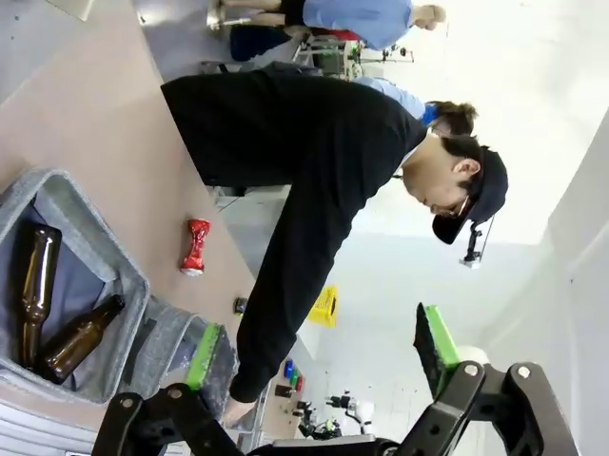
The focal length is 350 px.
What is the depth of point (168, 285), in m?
0.693
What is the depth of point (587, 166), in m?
2.195
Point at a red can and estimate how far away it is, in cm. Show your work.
Position in the image: (195, 247)
Opposite edges: (191, 275), (199, 219)
Size in pixels = sqrt((199 - 191)^2 + (275 - 219)^2) = 57 px
Actual size: about 12.5 cm
Distance = focal length * actual size / size in pixels = 350 * 12.5 / 57 = 76.8 cm
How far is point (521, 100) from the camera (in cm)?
227.3
